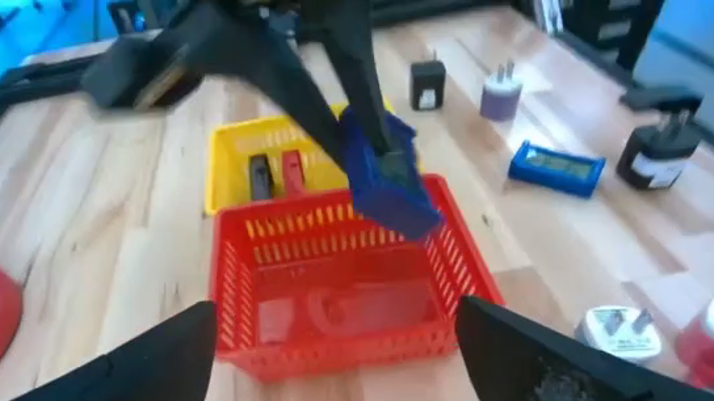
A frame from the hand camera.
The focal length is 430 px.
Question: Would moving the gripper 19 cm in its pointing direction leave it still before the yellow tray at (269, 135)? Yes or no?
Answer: yes

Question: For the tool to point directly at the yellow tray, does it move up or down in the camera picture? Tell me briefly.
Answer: Up, toward the yellow tray.

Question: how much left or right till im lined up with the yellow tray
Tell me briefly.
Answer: Should be 4.0 cm left.

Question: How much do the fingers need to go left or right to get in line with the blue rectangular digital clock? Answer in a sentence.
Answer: My estimate is 19.7 cm right.

